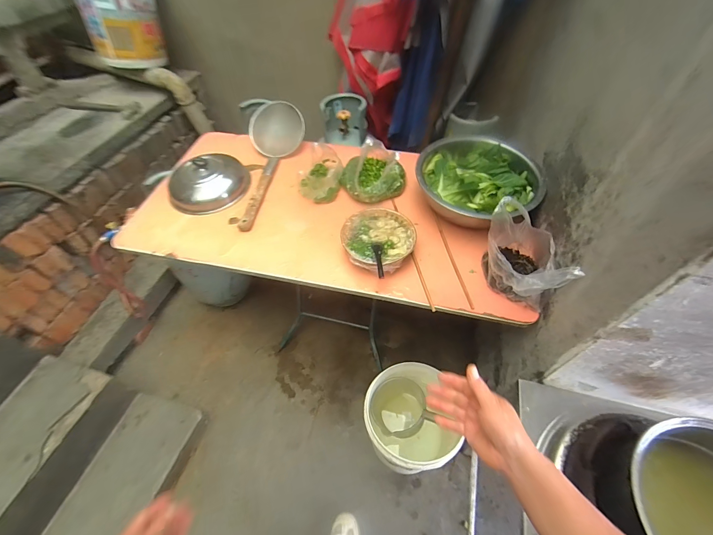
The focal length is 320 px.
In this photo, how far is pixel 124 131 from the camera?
1.314 m

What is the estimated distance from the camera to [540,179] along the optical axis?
2.906 feet

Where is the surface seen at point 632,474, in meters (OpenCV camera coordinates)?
(0.402, 0.300, 0.461)

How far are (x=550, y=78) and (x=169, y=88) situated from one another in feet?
4.980

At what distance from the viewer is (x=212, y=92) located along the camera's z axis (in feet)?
5.414

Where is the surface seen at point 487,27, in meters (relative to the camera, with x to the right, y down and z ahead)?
(0.412, -0.754, 0.992)

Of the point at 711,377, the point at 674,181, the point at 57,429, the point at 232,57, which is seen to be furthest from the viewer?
the point at 232,57

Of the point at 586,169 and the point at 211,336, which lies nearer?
the point at 586,169

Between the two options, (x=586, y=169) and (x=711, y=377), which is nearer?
(x=711, y=377)

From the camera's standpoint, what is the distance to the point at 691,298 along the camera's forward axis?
416 mm

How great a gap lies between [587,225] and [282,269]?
715 mm

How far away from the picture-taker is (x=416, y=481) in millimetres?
1174

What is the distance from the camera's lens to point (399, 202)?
97.6 cm

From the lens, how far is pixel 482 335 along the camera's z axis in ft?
4.109

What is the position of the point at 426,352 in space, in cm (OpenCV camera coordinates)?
(32.8, 39.7, 147.8)

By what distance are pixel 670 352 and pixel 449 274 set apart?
42.7 cm

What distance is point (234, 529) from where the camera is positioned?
3.617 ft

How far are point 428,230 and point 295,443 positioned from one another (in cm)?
99.8

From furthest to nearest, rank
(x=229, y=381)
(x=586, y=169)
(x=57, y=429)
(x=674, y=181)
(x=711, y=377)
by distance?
(x=229, y=381) > (x=57, y=429) > (x=586, y=169) > (x=711, y=377) > (x=674, y=181)

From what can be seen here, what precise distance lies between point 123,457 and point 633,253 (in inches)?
61.81

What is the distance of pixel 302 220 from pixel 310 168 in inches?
8.50

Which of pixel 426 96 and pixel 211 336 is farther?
pixel 211 336

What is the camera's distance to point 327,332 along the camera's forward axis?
1.494 meters
